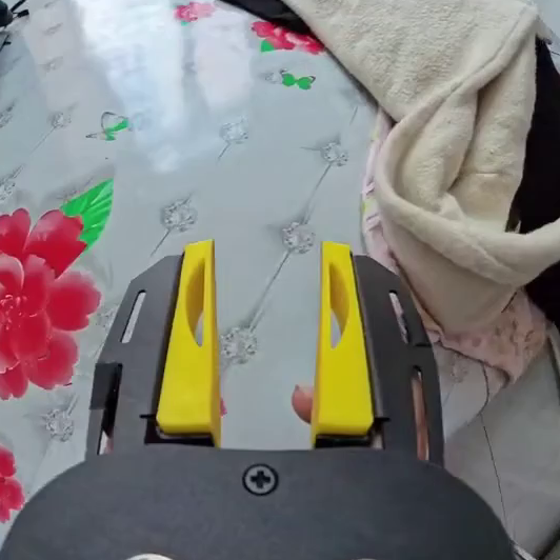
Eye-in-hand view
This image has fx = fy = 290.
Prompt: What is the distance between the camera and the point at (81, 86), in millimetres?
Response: 337

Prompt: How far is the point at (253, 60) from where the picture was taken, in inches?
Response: 15.4

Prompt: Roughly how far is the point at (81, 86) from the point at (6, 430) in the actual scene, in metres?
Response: 0.501

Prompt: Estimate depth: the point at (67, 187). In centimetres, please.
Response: 29.9

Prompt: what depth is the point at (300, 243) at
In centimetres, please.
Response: 33.1

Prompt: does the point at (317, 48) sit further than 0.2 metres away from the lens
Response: yes

